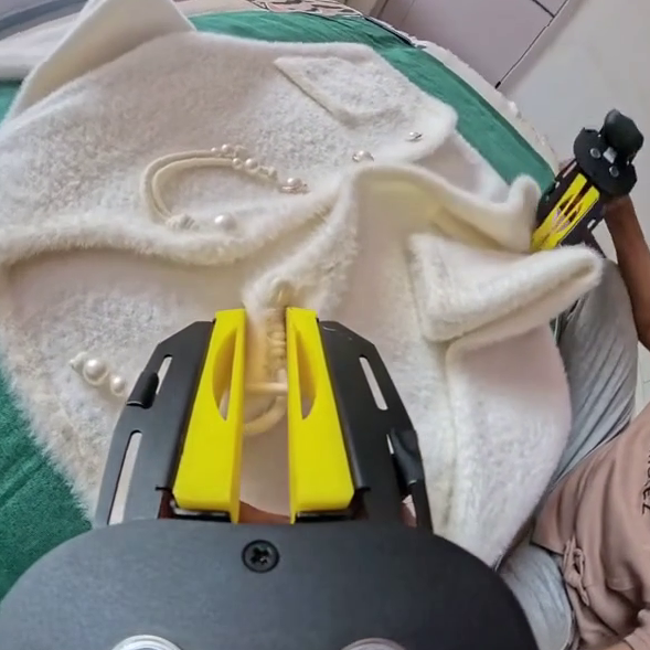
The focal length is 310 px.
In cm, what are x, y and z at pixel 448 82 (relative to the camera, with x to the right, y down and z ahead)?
(34.8, -61.7, 63.8)

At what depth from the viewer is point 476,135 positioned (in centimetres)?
52.8

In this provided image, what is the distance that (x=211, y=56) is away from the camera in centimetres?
23.1

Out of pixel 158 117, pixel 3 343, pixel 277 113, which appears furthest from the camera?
pixel 277 113

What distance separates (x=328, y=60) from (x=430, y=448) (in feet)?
1.65

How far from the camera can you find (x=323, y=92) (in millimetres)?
321

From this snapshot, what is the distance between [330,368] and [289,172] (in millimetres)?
210

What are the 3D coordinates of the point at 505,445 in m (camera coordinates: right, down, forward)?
(0.131, 0.084, 0.196)

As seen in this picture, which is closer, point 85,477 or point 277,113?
point 85,477

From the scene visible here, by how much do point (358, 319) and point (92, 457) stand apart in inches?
7.09

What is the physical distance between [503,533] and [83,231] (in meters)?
0.33

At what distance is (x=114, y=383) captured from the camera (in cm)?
13.5

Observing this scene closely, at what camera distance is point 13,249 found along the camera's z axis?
11.4 cm

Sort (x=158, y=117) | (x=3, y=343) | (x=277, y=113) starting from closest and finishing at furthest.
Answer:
(x=3, y=343)
(x=158, y=117)
(x=277, y=113)

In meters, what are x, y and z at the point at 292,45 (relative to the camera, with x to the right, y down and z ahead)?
(-0.027, -0.394, 0.334)

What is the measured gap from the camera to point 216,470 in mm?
65

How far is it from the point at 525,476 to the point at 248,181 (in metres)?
0.30

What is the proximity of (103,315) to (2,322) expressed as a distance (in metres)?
0.06

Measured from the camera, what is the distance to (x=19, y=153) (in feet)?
0.40

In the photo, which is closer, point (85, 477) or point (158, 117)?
point (85, 477)

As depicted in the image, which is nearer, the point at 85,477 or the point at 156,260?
the point at 85,477

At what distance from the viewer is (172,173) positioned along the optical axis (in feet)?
0.61

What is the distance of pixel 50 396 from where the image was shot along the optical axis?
0.379 ft
